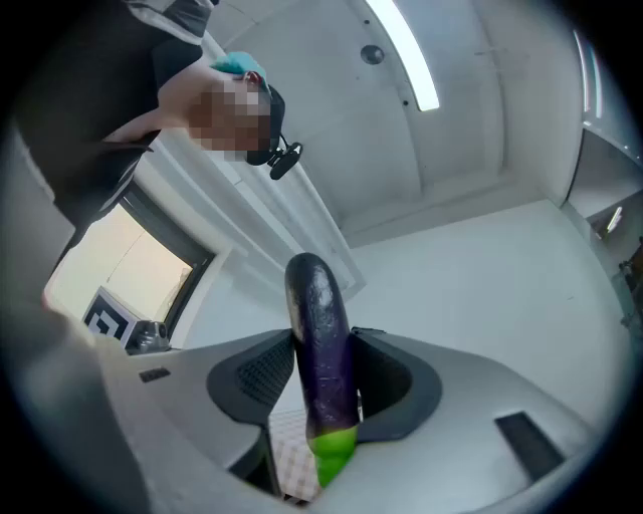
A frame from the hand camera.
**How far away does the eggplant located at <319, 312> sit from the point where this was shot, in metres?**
Approx. 0.099 metres

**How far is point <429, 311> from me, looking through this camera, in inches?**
Approx. 39.2 inches

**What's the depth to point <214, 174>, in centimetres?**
Approx. 73.3 centimetres

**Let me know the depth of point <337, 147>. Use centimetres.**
Approx. 166.6 centimetres

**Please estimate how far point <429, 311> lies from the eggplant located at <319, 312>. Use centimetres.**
Approx. 129.1 centimetres

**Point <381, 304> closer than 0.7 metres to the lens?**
No

